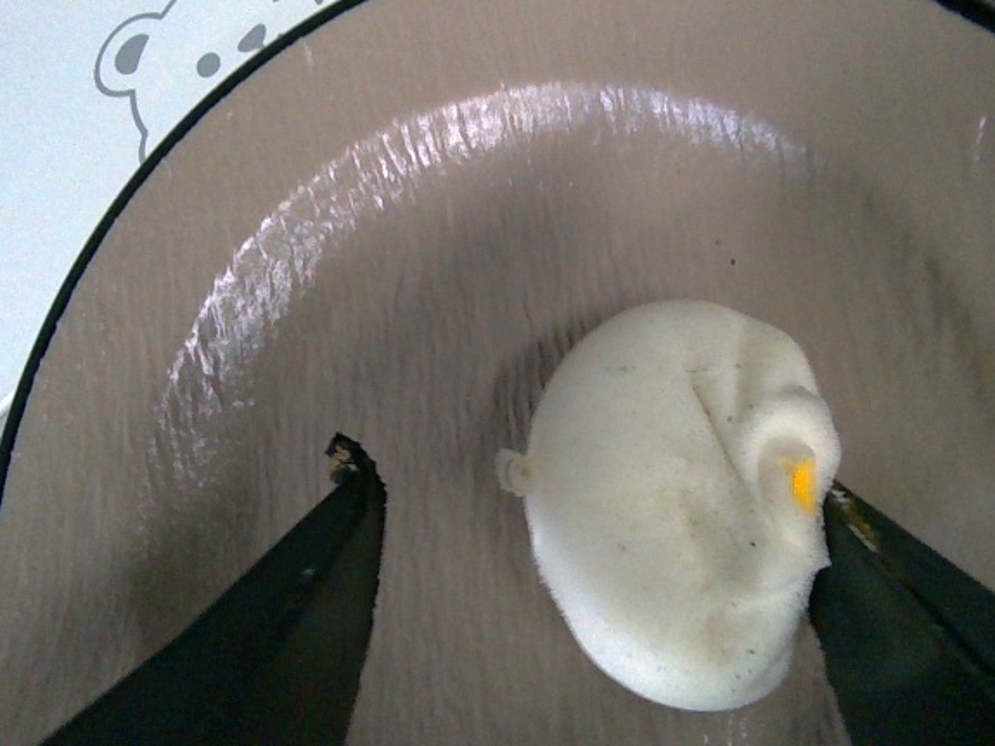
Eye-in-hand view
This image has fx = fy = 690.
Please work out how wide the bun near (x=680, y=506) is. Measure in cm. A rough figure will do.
about 4 cm

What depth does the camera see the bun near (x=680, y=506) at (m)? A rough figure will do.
about 0.09 m

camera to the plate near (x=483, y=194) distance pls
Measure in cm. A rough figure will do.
about 15 cm

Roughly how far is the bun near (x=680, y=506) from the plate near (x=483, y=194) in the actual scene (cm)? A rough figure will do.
about 9 cm

